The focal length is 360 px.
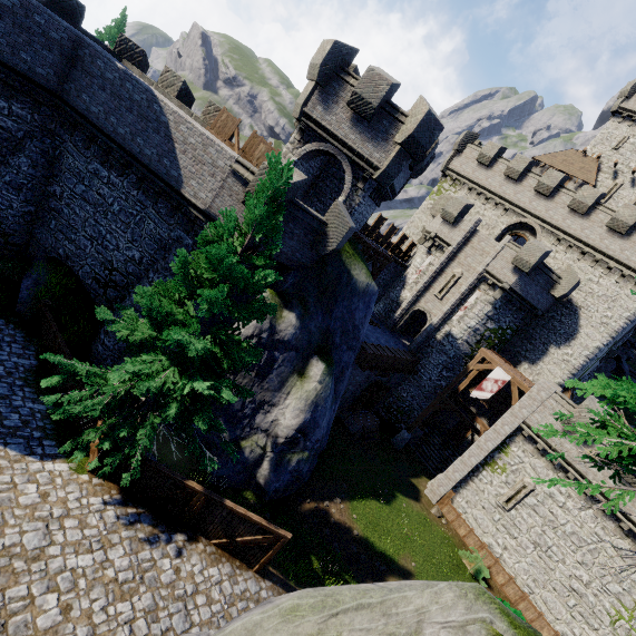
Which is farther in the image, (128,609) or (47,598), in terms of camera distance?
(128,609)

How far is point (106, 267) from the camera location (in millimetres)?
17269

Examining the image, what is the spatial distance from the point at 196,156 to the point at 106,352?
30.3ft

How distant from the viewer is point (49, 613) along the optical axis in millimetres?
7399

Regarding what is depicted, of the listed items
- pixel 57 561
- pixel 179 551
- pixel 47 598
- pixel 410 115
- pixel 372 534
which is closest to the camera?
pixel 47 598

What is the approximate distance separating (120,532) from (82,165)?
15.3m

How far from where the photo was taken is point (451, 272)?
27.8 meters

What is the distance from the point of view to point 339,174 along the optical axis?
21.6m

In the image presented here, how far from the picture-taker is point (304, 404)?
16054 millimetres

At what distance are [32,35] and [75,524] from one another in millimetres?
17816

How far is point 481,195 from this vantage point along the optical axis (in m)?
31.3

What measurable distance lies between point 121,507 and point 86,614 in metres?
2.76

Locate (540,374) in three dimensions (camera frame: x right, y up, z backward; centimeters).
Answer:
(1698, -431, -2643)

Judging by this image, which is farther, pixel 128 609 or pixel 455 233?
pixel 455 233

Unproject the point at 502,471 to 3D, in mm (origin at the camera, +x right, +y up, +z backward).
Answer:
(11571, -9581, -21815)

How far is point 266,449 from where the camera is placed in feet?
52.1

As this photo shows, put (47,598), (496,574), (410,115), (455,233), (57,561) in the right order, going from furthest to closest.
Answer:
(455,233) > (496,574) > (410,115) > (57,561) > (47,598)

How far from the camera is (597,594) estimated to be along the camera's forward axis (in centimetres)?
1828

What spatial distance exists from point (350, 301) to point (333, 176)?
28.2 ft

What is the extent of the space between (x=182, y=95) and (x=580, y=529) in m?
31.9

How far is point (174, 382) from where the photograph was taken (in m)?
10.1

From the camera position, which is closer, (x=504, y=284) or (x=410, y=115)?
(x=410, y=115)

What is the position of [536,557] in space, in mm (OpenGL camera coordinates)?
(12639, -13823, -20133)
